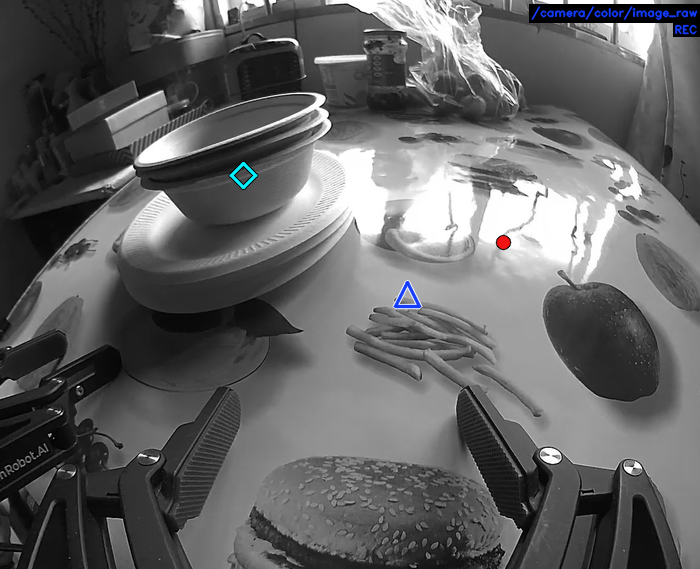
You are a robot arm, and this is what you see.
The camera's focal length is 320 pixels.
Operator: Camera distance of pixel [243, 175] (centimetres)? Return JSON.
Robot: {"result_cm": 15.2}
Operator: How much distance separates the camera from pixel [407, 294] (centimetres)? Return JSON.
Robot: {"result_cm": 16.2}
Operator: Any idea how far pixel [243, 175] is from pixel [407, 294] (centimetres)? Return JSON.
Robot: {"result_cm": 10.4}
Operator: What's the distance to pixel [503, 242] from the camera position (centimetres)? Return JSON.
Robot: {"result_cm": 18.9}
